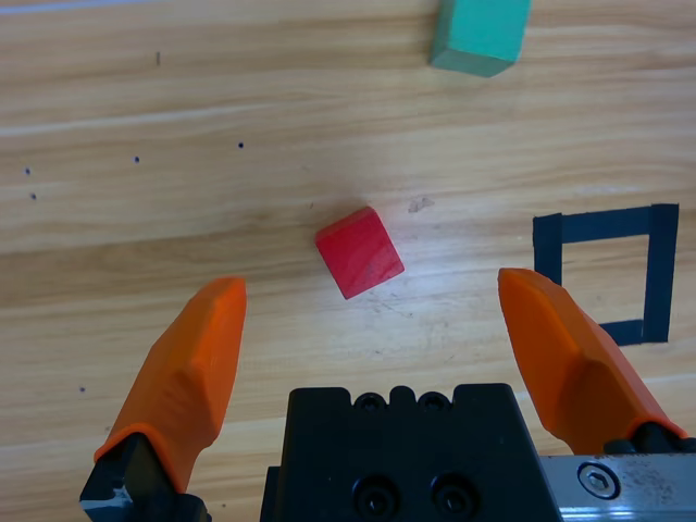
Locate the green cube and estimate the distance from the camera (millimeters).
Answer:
(477,33), 225 millimeters

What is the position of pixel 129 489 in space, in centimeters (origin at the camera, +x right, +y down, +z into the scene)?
(-3.6, 3.8, 7.1)

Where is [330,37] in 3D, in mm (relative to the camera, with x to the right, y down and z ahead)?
(-10, -138, 259)

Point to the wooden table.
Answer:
(163, 98)

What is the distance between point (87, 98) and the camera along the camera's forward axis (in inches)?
10.27

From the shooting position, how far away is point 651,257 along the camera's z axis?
298mm

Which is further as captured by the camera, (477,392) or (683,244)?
(683,244)

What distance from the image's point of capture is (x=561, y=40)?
26.5cm

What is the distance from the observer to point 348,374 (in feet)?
1.007

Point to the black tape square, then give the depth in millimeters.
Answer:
[604, 272], 299 millimeters

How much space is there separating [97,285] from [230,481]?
0.173m

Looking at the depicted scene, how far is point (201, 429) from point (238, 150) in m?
0.208

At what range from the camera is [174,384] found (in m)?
0.091

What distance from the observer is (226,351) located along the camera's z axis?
0.114m

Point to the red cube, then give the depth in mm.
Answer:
(360, 251), 246 mm

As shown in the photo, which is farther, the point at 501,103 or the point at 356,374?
the point at 356,374

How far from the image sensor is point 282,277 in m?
0.290

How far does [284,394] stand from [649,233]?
0.920 feet

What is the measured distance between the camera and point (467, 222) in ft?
0.942

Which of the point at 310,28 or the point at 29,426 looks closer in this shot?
the point at 310,28

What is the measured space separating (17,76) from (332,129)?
193 millimetres
